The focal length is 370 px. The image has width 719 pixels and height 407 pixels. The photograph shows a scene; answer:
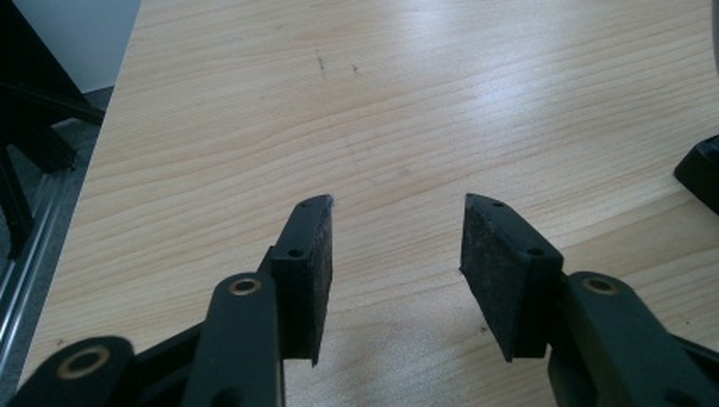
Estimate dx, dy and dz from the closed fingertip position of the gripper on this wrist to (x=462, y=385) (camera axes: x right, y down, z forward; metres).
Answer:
(0.024, 0.052, 0.006)

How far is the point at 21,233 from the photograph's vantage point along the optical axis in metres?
1.03

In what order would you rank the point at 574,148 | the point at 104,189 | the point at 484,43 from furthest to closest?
the point at 484,43 > the point at 104,189 > the point at 574,148

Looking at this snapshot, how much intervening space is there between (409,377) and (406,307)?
0.080 feet

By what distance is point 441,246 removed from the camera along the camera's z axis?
0.15 metres

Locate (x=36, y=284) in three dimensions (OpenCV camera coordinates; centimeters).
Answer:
(-84.7, 21.2, 95.5)

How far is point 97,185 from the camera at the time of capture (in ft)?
0.67

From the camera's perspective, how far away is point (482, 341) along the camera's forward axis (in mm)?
127

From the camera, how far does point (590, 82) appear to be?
0.687 feet

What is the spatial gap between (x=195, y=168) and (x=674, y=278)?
221 mm

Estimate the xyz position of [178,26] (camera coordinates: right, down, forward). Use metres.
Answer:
(-0.164, -0.160, 0.330)

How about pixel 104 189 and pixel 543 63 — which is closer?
pixel 104 189

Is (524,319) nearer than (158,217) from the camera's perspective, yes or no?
Yes

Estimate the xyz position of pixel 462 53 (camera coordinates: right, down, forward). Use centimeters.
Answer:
(6.8, -9.9, 24.4)

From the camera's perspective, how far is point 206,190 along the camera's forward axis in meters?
0.19

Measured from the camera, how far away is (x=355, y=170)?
187mm

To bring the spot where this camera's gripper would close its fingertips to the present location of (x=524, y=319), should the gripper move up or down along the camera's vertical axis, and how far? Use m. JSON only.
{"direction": "down", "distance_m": 0.017}

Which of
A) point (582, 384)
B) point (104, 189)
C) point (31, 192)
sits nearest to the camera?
point (582, 384)

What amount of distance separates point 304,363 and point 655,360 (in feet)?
0.35

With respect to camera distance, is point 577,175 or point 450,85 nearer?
point 577,175

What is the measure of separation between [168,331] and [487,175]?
0.501 ft

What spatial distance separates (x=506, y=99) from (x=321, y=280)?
0.17 metres

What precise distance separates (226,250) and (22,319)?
109.2 cm

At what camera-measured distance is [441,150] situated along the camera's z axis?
0.618 feet

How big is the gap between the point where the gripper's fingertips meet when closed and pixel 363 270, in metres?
0.04

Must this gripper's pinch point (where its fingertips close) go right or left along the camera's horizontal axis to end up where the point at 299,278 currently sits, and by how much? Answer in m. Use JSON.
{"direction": "left", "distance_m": 0.022}

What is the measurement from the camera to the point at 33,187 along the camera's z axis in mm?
1193
